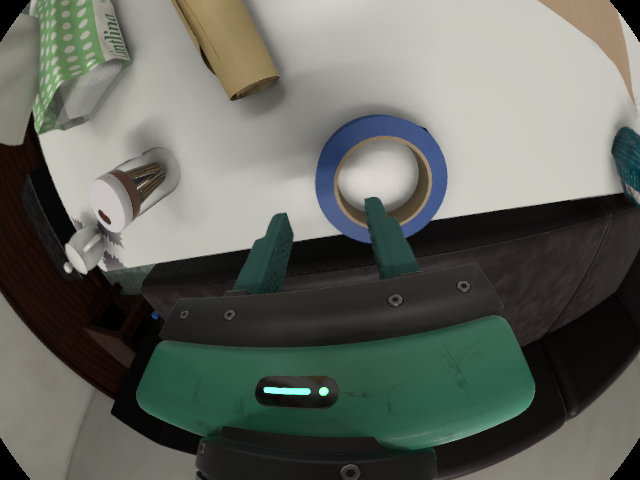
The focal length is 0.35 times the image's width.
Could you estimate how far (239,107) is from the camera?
0.532 feet

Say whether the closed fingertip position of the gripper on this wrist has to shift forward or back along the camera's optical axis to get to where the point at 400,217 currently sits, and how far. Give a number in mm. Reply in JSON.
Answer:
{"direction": "forward", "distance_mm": 45}

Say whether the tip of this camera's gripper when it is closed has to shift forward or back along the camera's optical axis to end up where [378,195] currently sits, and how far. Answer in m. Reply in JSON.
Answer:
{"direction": "forward", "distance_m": 0.052}

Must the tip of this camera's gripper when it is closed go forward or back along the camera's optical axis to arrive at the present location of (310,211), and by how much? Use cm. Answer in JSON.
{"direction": "forward", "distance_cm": 6.6}

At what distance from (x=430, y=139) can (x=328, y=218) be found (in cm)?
10.7

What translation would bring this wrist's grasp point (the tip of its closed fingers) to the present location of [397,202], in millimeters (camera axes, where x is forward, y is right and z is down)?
(55, 69, -21)

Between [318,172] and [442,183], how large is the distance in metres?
0.104

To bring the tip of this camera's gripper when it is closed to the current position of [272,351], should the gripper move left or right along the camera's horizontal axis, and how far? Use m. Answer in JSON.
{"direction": "left", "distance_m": 0.017}

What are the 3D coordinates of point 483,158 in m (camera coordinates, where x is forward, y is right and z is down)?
(0.172, 0.160, -0.080)

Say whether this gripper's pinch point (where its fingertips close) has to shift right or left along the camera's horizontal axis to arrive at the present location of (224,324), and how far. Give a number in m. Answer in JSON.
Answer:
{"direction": "left", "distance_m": 0.035}

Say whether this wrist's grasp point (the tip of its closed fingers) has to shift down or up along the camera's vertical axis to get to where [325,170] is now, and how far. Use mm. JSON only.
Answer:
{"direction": "up", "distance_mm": 38}

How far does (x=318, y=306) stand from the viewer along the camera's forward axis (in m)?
0.062

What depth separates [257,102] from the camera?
0.160m

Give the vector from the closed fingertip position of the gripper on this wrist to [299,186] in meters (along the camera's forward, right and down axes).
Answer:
(0.051, -0.024, -0.034)

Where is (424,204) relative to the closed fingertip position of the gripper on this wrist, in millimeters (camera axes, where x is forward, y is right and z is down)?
(27, 85, -16)

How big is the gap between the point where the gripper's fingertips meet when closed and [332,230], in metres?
0.077

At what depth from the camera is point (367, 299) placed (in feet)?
0.198

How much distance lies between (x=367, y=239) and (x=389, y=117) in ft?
0.352

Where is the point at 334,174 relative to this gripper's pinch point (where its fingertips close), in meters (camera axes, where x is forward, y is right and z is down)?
(0.018, 0.006, -0.036)

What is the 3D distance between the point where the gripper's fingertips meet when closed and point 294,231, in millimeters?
86
